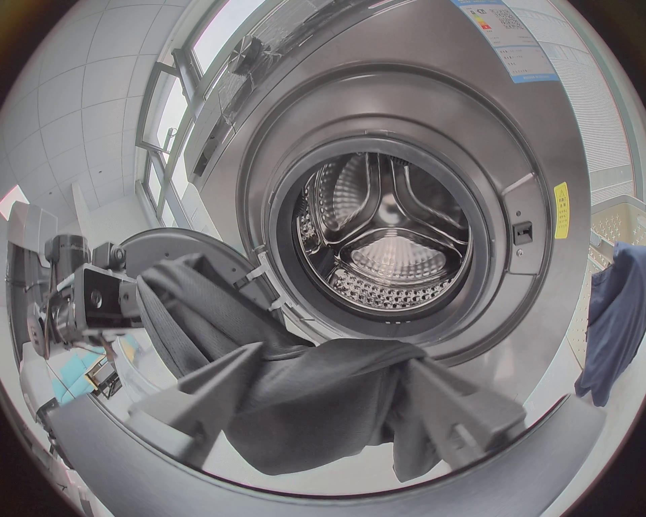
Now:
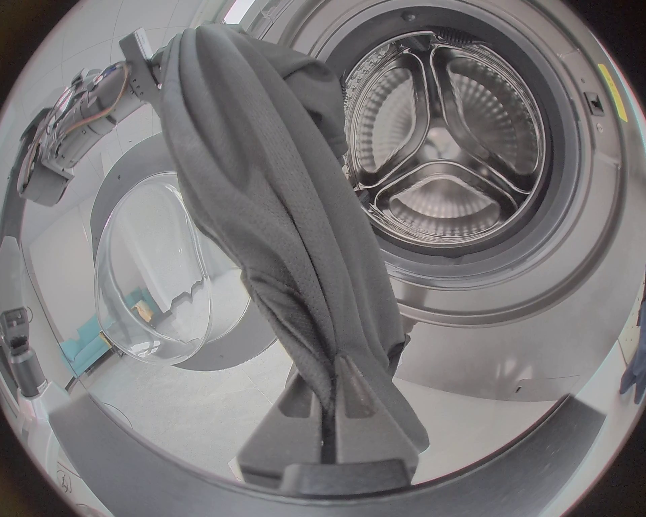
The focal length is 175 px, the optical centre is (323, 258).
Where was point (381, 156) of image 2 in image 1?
[343, 217]
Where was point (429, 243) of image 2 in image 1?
[379, 309]
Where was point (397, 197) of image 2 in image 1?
[357, 251]
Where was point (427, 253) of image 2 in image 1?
[378, 319]
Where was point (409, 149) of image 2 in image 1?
[366, 213]
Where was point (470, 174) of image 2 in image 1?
[419, 235]
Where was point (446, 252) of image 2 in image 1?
[391, 319]
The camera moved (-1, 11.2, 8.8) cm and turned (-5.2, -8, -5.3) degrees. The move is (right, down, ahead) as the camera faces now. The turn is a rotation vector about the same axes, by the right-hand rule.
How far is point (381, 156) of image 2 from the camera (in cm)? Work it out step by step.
Match in image 1: (343, 217)
Lens distortion: too large to triangulate
Depth ≈ 42.0 cm
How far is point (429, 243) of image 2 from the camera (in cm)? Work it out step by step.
Match in image 1: (379, 309)
Lens distortion: too large to triangulate
Depth ≈ 24.8 cm
